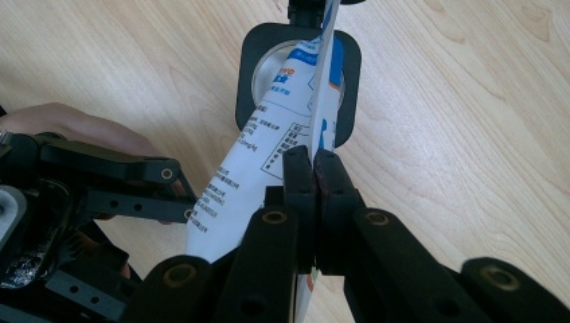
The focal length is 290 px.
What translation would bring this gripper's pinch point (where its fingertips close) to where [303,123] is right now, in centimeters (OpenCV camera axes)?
(0.0, -2.4, 2.0)

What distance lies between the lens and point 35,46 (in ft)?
0.825

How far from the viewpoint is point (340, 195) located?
78 millimetres

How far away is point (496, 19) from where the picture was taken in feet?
0.850

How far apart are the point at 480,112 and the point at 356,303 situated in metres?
0.262

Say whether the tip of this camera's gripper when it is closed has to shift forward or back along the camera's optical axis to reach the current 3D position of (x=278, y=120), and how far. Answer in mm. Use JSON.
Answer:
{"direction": "forward", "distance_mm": 25}

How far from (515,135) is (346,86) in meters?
0.197

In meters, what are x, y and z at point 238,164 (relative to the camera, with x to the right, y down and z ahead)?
(-0.020, 0.002, 0.131)

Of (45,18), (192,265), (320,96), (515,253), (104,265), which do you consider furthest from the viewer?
(515,253)

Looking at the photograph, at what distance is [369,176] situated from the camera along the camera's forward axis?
265 mm

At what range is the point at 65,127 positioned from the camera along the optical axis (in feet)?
0.524

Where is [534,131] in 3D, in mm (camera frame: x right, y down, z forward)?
(229, -28, 266)

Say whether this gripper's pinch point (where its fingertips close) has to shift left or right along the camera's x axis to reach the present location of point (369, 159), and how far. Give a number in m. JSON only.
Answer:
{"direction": "right", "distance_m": 0.067}

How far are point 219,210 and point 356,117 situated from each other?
0.173m

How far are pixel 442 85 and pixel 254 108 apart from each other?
0.185 metres

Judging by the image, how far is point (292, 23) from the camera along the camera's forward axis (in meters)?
0.175

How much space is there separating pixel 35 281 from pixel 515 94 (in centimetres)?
36.7

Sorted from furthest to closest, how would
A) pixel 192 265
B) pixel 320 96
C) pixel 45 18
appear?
1. pixel 45 18
2. pixel 320 96
3. pixel 192 265

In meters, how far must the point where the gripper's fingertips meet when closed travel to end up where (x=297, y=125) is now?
0.030

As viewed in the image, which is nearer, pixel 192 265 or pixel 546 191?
pixel 192 265

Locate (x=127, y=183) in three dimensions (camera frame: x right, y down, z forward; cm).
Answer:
(-7.8, 1.1, 14.5)

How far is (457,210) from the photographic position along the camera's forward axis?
269 mm

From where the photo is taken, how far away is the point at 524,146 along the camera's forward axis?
0.267 metres

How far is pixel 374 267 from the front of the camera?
0.198 ft

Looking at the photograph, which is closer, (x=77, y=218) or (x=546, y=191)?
(x=77, y=218)

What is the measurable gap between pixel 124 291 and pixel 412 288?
149 millimetres
